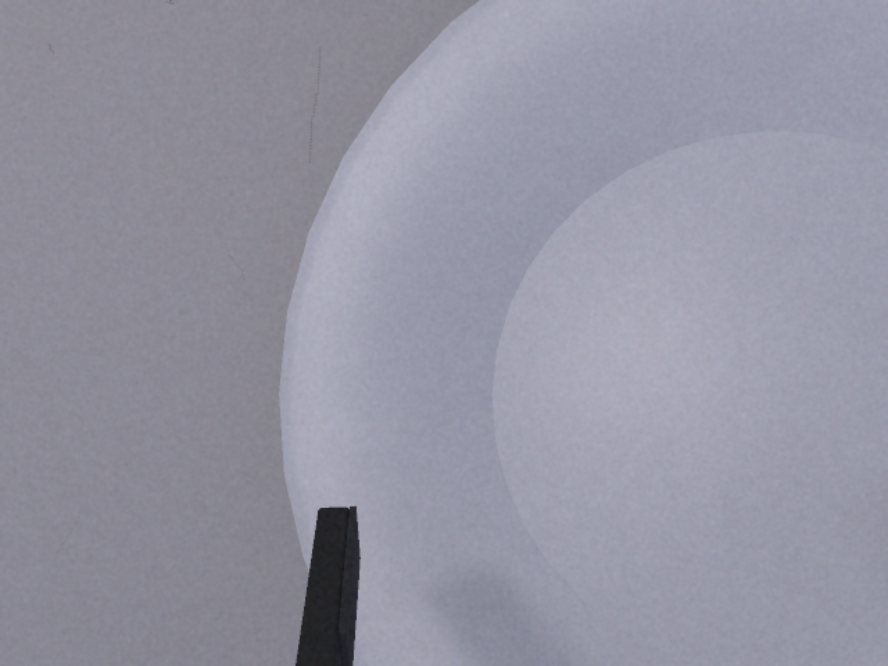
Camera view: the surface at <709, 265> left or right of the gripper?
Right.

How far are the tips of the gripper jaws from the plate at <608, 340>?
38 mm.

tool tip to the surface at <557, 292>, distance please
49 mm.

